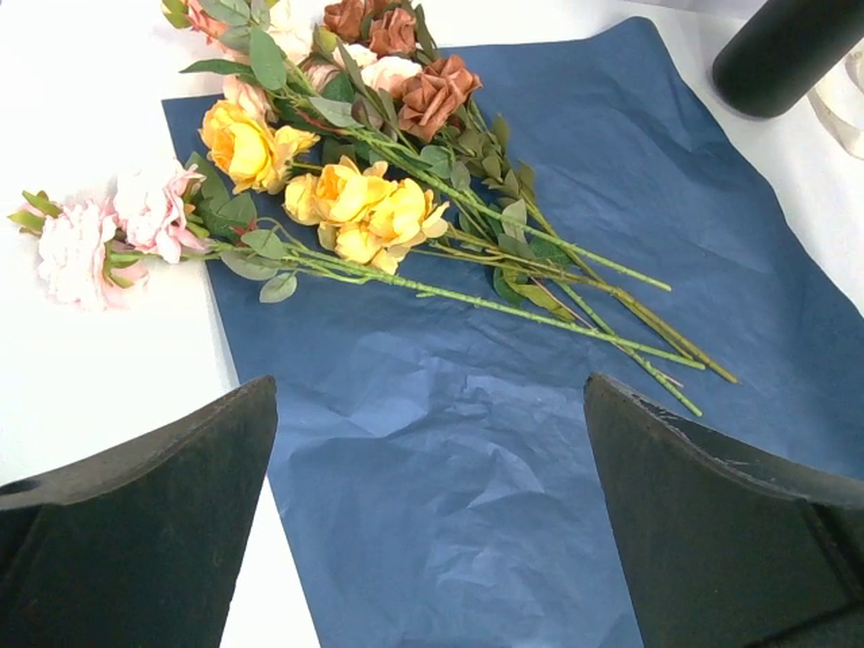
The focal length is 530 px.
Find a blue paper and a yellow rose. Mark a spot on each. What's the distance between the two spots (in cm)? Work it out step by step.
Blue paper: pixel (436, 486), depth ≈ 36.5 cm
Yellow rose: pixel (253, 151), depth ≈ 34.8 cm
Difference in the image plane ≈ 25.7 cm
Depth difference = 36.5 - 34.8 = 1.7 cm
Distance = √(difference in the image plane² + depth difference²) = √(25.7² + 1.7²) = 25.8 cm
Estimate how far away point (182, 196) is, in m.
0.36
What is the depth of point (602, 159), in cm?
50.4
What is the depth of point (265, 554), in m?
0.34
